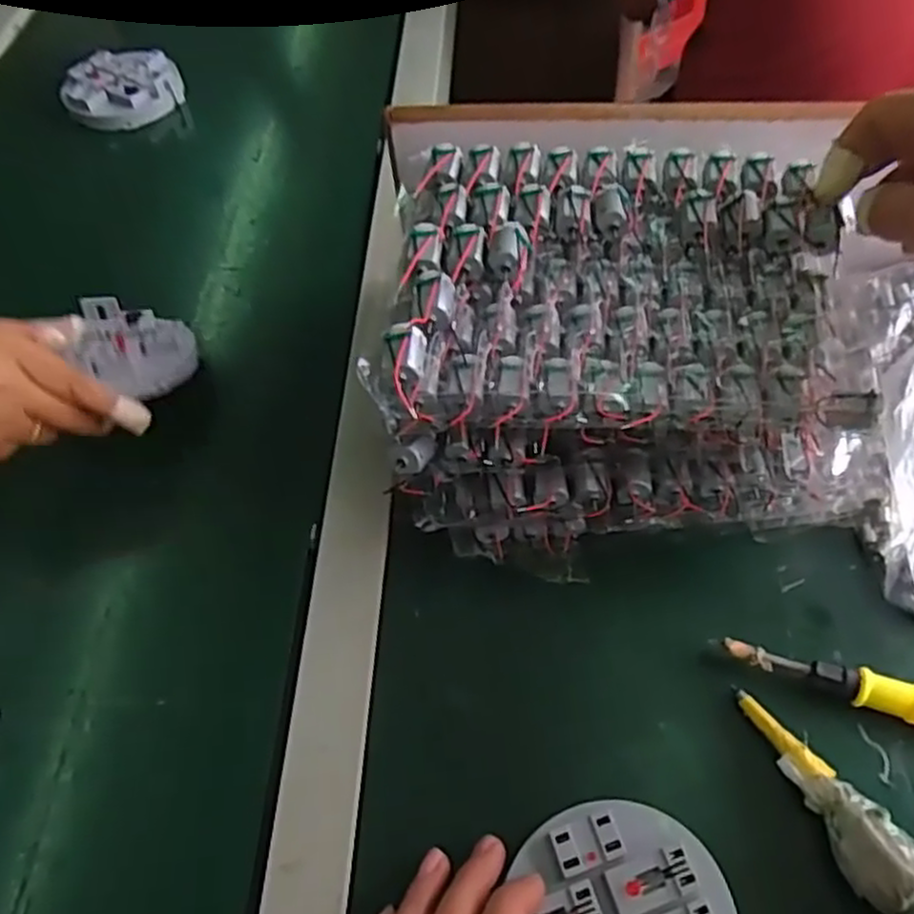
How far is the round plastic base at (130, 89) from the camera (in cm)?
69.0
